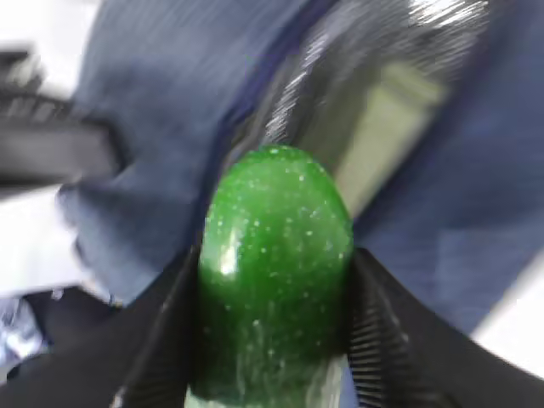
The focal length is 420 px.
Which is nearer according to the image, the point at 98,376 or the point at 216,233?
the point at 98,376

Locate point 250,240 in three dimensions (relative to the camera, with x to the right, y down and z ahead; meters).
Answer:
(-0.005, 0.012, 0.095)

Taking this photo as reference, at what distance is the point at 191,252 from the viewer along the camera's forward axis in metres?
0.112

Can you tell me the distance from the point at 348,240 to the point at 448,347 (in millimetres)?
37

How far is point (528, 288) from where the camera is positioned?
255mm

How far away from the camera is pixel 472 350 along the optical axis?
0.071 m

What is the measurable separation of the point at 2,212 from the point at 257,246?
631 mm

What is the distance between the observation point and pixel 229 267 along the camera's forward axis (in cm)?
9.7

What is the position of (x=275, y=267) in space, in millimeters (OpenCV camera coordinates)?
(0, 18, 94)

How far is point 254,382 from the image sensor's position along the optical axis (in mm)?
99

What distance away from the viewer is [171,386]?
8.4 cm

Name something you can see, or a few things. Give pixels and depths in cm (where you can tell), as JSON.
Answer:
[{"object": "dark green cucumber", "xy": [274, 256], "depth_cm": 9.4}, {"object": "lunch box", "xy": [392, 128]}]

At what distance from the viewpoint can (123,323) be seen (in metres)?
0.080

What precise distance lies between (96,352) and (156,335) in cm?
1.0

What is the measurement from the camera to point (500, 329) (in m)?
0.267

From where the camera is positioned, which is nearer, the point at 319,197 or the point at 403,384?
the point at 403,384

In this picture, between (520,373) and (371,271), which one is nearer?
(520,373)

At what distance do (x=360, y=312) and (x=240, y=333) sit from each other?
0.028 m
